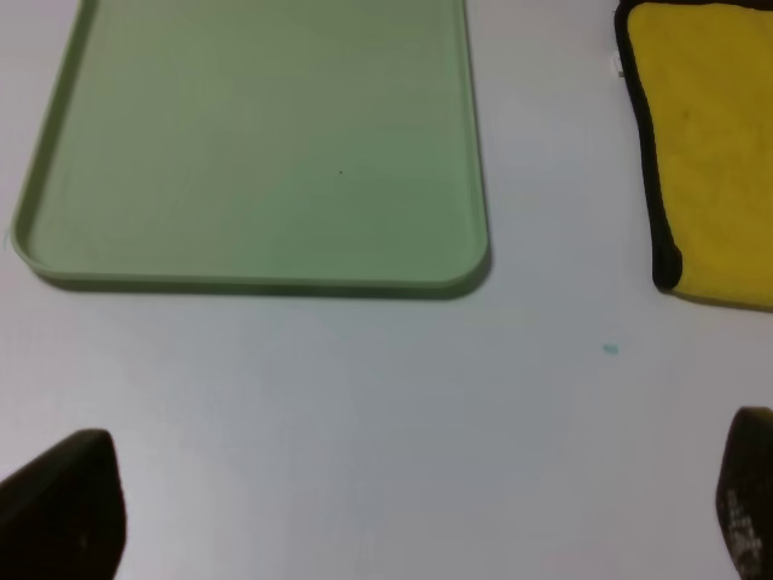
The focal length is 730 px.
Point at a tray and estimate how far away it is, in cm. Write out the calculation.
Position in the image: (254, 145)
Edge pixels: (36, 149), (478, 149)
Span in pixels = 478 − 36 = 442 px
True span ≈ 26.5 cm
Depth = focal length × true span / span in pixels = 730 × 26.5 / 442 = 43.8 cm
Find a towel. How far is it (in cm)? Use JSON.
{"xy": [713, 133], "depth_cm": 49.1}
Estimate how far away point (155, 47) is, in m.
0.499
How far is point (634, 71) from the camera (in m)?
0.520
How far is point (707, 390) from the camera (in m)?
0.392
